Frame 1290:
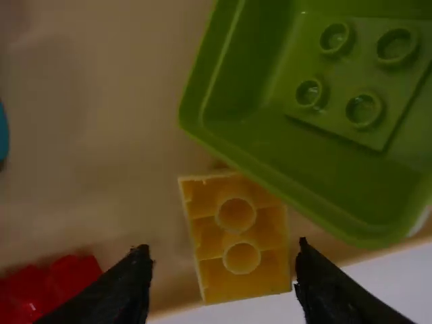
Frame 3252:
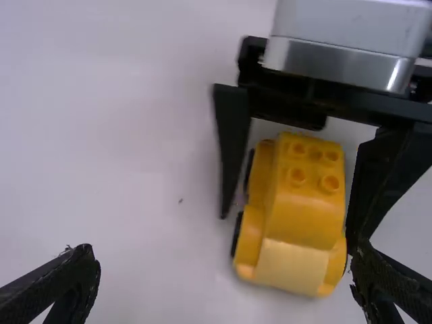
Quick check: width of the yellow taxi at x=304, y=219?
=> 0.051 m.
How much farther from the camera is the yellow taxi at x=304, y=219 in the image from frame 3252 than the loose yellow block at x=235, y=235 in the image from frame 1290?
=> 0.031 m.
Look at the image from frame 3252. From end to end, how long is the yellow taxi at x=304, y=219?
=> 0.081 m.
